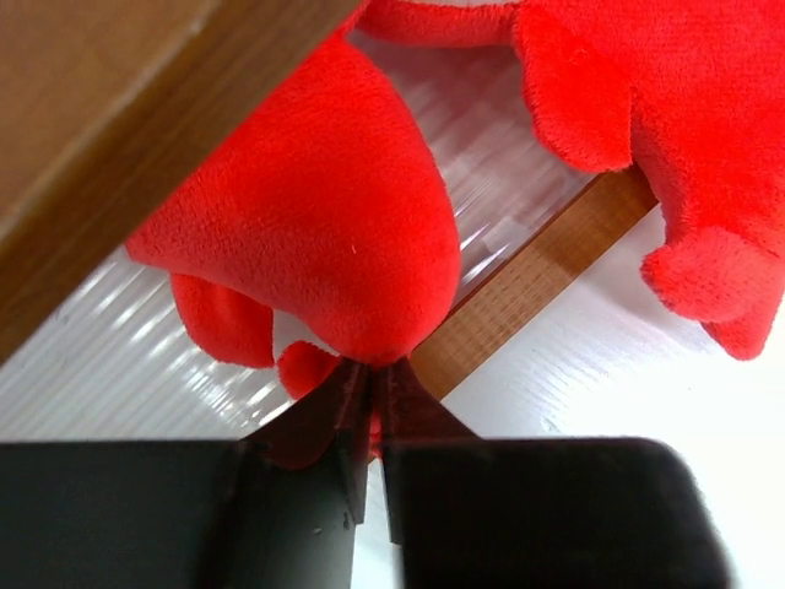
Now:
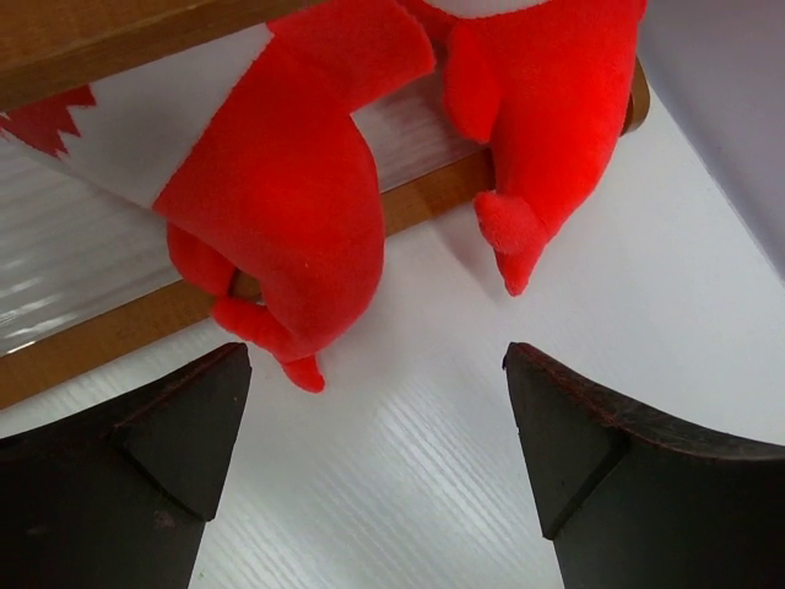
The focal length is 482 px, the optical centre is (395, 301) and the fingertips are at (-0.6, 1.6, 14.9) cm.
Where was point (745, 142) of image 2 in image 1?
out of view
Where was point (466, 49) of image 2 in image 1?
[549, 42]
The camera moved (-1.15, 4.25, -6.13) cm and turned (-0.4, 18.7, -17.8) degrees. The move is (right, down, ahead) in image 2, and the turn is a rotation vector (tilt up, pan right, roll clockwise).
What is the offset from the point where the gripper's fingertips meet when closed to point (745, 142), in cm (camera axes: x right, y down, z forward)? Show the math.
Match in image 1: out of view, so can't triangulate
Estimated depth: about 26.8 cm
Right of the camera: about 19.7 cm
Down from the camera: about -8.9 cm
Offset = (right, down, depth) - fingertips = (19.7, -8.9, 26.8) - (-0.6, 1.6, 14.9) = (20.3, -10.5, 11.9) cm
Would the fingertips close on that exact spot? no
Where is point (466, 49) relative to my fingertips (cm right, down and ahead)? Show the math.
Match in image 1: (549, 42)
Lens distortion: small
Without the rotation = (549, 42) rotated by (0.4, -18.7, 17.8) degrees = (456, 88)
Disparity in y = 88 - 49 = 39 px
Pixels from centre = 88 - 301 = -213 px
Depth = (focal length * move down - pixels from centre * move ahead) / disparity = (482 * 4.25 - (-213) * (-6.13)) / 39 = (2048.5 - 1305.69) / 39 = 742.81 / 39 = 19.0 cm
Right of the camera = (x - centre x) * depth / focal length = (466 - 395) * 19.0 / 482 = 2.8 cm
Down from the camera = (y - centre y) * depth / focal length = (49 - 301) * 19.0 / 482 = -9.9 cm
Offset = (right, down, depth) - fingertips = (2.8, -9.9, 19.0) - (-0.6, 1.6, 14.9) = (3.4, -11.5, 4.1) cm
Would the fingertips close on that exact spot? no
